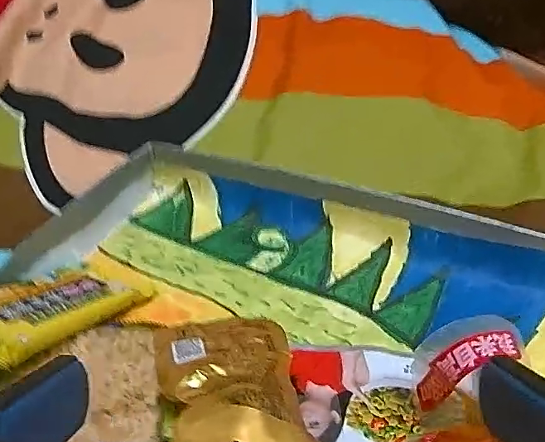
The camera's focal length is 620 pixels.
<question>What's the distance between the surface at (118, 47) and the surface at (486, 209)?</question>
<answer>about 11 inches</answer>
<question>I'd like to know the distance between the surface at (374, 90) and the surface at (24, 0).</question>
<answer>about 12 inches</answer>
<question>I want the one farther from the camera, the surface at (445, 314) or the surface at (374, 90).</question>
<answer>the surface at (374, 90)</answer>
